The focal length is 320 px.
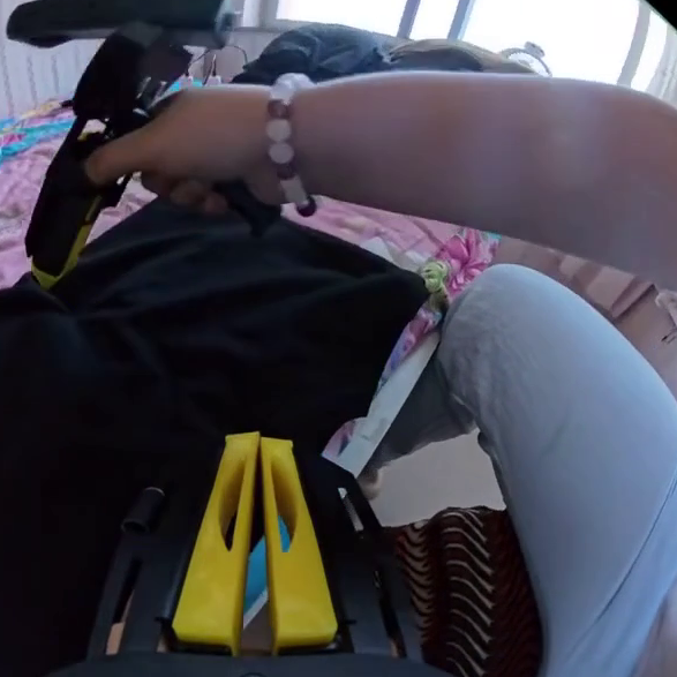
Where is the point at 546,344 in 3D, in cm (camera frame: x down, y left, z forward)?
(-0.7, -21.2, 30.6)

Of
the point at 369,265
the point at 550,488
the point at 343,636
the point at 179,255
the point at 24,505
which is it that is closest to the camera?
the point at 343,636

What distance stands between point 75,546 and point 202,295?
0.670 ft

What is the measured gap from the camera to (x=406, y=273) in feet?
1.20

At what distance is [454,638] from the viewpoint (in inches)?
7.40

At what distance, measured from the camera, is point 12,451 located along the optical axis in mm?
126

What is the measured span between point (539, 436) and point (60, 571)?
0.38 meters

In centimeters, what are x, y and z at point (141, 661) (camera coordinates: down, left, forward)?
(5.2, 3.1, 2.8)

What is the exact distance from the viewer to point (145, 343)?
0.21 metres

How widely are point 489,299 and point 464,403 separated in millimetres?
131

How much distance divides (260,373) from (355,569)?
17.8cm

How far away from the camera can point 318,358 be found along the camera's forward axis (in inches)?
10.20

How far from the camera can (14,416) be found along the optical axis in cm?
14.0

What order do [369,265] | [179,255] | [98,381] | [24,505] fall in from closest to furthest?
[24,505]
[98,381]
[179,255]
[369,265]

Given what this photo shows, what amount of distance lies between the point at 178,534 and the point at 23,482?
0.16 m

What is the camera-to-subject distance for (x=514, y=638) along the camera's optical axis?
0.18 meters

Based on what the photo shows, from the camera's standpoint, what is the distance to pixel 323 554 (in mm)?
66

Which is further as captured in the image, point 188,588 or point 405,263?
point 405,263

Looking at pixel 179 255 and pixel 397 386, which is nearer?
pixel 179 255

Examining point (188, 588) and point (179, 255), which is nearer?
point (188, 588)

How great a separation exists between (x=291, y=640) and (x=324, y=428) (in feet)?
0.63

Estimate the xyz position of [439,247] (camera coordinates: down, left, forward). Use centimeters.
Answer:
(-13.8, -15.0, 47.9)

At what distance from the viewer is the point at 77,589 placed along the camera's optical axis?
9.7cm
